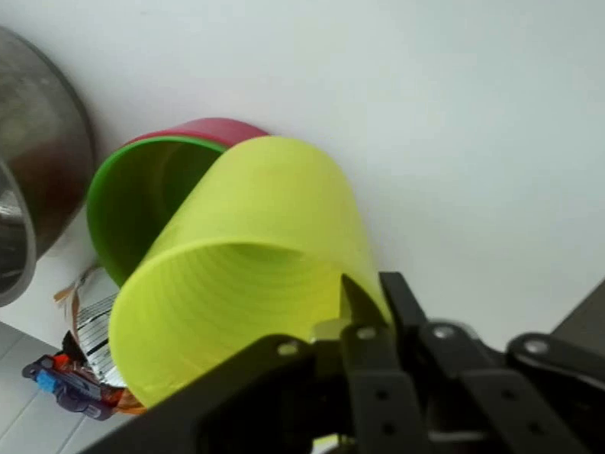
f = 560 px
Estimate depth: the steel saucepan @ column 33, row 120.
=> 10.2 in
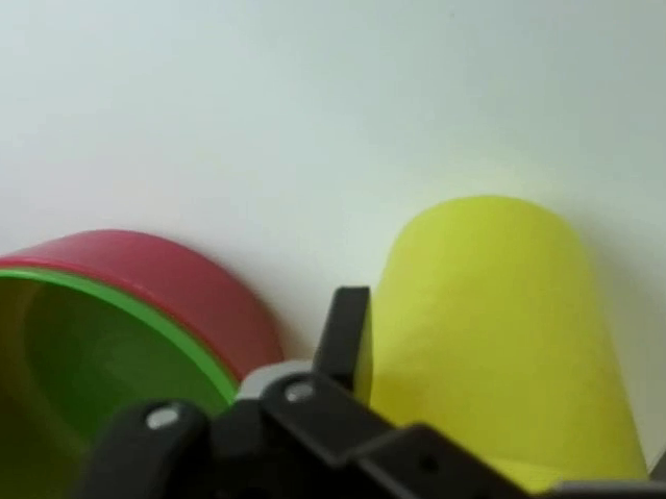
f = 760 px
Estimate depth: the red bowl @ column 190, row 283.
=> 9.0 in
